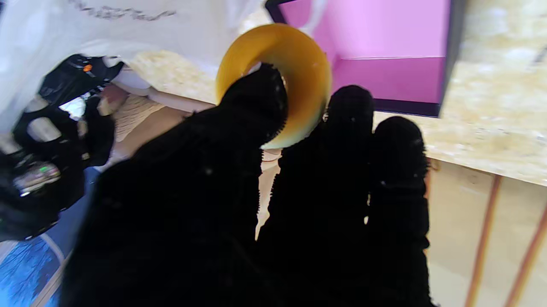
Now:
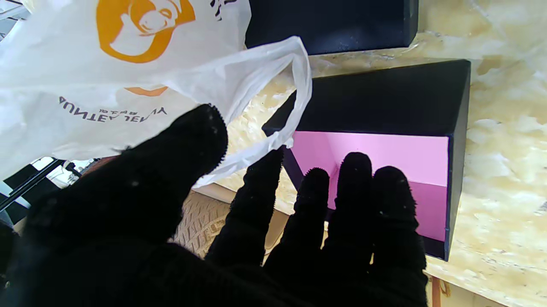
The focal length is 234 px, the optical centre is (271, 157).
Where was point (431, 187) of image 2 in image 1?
[427, 60]
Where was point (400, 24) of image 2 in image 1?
out of view
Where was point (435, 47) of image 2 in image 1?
out of view
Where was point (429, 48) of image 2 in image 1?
out of view
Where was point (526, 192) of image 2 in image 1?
[520, 48]
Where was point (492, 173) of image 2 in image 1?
[489, 32]
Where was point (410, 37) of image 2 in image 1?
out of view
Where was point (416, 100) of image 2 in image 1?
out of view
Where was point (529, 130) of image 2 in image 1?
out of view
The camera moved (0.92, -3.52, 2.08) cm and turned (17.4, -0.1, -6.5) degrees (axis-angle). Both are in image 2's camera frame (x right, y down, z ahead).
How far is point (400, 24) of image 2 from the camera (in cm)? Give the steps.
In image 1: out of view, so can't triangulate
Depth ~ 13.2 cm
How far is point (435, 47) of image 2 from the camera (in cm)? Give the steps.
In image 1: out of view, so can't triangulate
Depth ~ 15.2 cm
